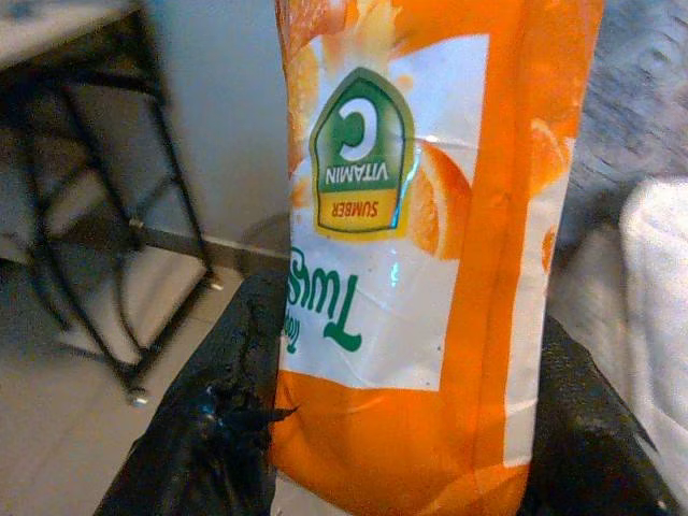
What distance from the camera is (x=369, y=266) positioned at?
6.1 cm

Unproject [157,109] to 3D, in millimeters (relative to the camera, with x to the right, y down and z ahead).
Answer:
(-362, -285, 853)

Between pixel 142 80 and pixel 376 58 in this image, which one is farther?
pixel 142 80

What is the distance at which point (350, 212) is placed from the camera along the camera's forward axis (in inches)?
2.47

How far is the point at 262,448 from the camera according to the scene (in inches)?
2.49

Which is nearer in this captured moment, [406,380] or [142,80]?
[406,380]

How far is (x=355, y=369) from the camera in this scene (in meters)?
0.061

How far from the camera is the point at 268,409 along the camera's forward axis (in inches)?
2.53

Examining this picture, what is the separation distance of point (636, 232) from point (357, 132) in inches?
20.61

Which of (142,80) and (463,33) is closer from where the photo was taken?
(463,33)

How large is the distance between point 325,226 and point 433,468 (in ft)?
0.119

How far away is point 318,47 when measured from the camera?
6.6 cm

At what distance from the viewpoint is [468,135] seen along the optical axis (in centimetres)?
5.7

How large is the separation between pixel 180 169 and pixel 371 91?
967 millimetres

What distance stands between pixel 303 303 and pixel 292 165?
0.023 m

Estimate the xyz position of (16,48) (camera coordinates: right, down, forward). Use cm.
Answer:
(-40.7, -25.8, 54.8)

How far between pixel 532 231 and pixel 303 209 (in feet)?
0.109

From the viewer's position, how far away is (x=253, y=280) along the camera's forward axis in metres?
0.084

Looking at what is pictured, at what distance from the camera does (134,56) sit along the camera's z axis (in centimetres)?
78.8

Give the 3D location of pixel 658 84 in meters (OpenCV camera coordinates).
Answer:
(0.326, -0.176, 0.450)
